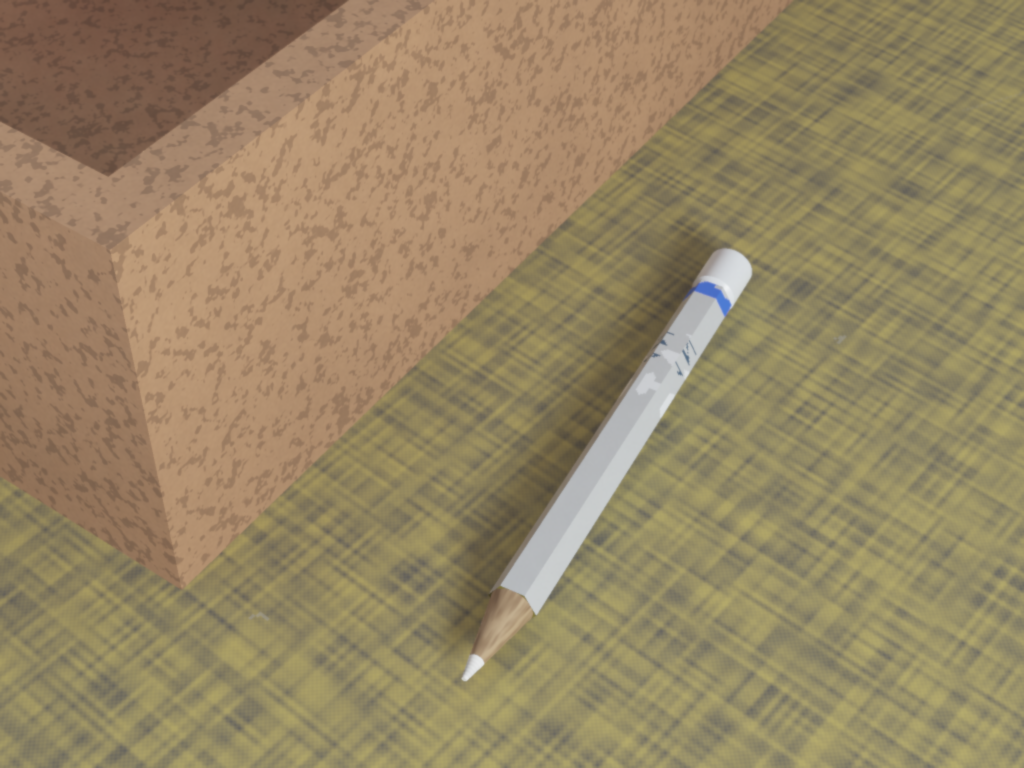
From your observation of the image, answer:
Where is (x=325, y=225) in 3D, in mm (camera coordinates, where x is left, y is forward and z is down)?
(30, 270, -25)

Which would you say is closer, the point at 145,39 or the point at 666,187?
the point at 666,187

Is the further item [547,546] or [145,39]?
[145,39]

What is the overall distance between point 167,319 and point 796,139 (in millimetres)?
170

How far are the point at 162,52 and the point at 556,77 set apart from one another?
10.9 cm

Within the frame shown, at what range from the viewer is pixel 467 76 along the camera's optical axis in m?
0.287

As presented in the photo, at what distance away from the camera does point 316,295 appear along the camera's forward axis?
27.7 cm

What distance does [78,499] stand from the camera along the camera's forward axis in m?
0.283

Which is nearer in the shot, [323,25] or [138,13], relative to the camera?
[323,25]

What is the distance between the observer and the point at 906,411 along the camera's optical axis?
1.020ft

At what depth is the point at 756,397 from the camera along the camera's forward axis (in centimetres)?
31.3

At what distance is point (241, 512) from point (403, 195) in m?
0.060

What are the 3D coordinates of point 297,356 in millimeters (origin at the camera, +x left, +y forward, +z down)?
(35, 280, -5)

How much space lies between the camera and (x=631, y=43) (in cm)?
33.7

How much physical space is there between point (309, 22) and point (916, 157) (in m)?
0.139

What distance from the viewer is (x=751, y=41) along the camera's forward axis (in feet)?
1.281

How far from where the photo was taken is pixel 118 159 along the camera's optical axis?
35.3cm
